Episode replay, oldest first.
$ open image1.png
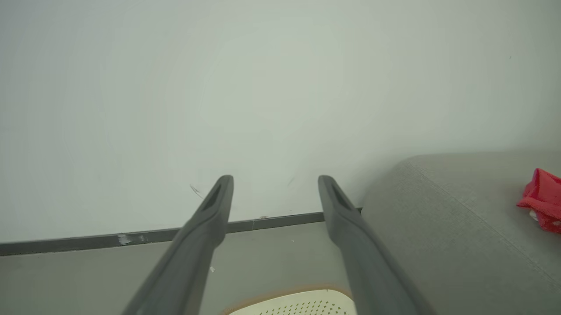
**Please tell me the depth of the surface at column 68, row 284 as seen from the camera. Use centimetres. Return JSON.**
{"estimate_cm": 45}

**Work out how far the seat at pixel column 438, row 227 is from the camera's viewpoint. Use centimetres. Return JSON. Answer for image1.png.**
{"estimate_cm": 41}

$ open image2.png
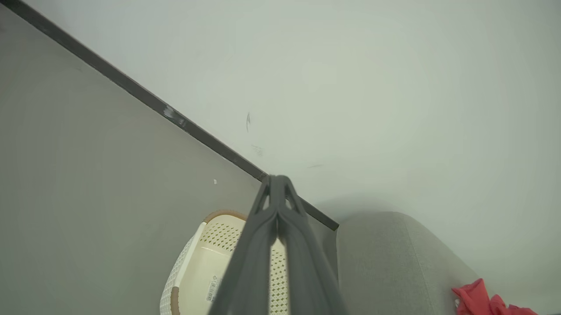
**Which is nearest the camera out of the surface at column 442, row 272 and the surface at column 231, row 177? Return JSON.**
{"estimate": "surface at column 442, row 272"}

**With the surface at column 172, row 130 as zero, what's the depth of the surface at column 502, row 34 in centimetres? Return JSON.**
{"estimate_cm": -24}

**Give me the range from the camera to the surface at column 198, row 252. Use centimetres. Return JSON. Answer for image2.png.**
{"estimate_cm": 50}

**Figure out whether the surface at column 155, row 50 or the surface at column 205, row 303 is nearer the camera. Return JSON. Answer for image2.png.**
{"estimate": "surface at column 205, row 303"}

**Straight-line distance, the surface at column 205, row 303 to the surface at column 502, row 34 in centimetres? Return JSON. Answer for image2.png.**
{"estimate_cm": 83}

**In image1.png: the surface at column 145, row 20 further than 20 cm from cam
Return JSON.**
{"estimate": true}

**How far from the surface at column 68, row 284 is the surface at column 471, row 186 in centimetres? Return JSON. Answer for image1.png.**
{"estimate_cm": 90}

